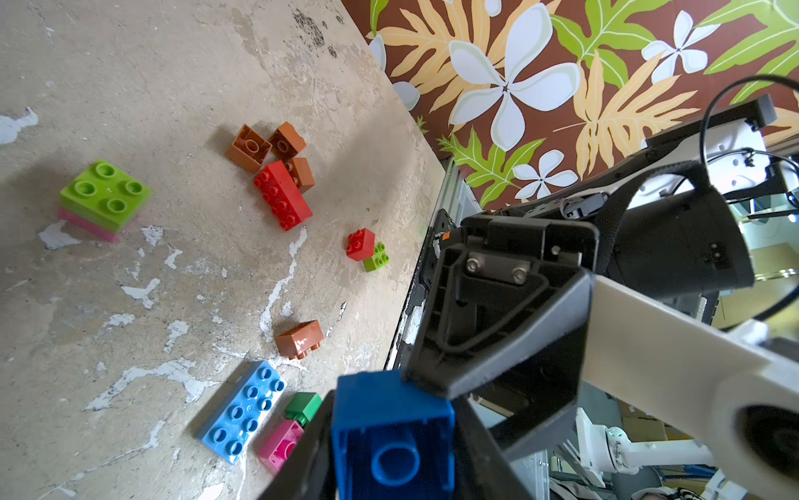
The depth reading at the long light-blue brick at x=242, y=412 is two hundred eighteen millimetres.
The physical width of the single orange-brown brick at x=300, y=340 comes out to twenty-seven millimetres.
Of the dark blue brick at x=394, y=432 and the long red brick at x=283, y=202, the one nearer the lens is the dark blue brick.
